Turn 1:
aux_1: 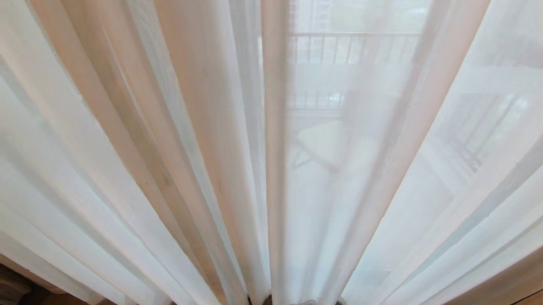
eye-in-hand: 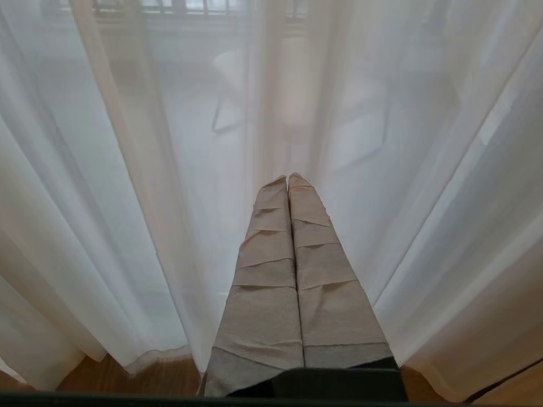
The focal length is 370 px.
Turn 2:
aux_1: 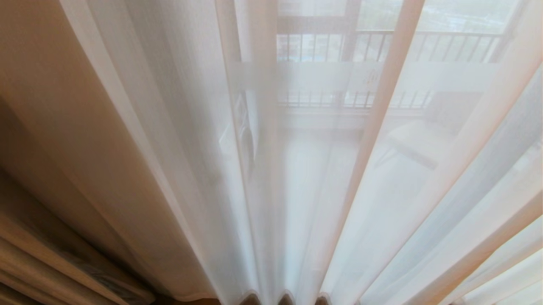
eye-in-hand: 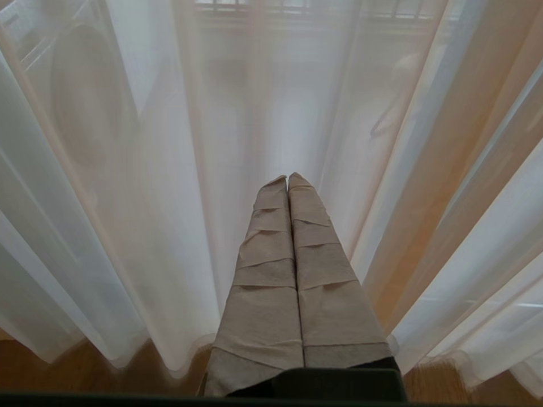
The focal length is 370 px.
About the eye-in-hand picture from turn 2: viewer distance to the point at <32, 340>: 100.7 centimeters
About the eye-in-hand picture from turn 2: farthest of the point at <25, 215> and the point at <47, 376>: the point at <47, 376>
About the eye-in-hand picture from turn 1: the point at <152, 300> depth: 86.1 centimeters
